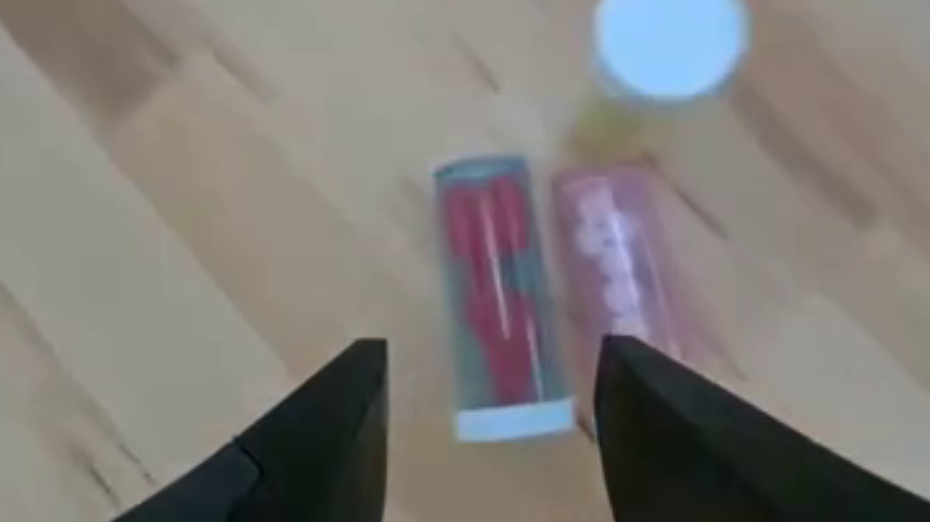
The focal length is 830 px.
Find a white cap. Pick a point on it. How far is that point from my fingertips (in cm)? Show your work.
Where the fingertips would meet: pixel (493, 374), depth: about 10.9 cm
White cap: pixel (672, 14), depth: about 14.5 cm
Forward = object depth - fingertip depth = 14.5 - 10.9 = 3.6 cm
Right of the fingertips: about 3.5 cm
Down from the fingertips: about -5.7 cm
Distance = sqrt(forward^2 + right^2 + down^2) = sqrt(3.6^2 + 3.5^2 + (-5.7)^2) = 7.6 cm
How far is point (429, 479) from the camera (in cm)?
20.0
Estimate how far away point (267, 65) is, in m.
0.217
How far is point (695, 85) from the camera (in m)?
0.143
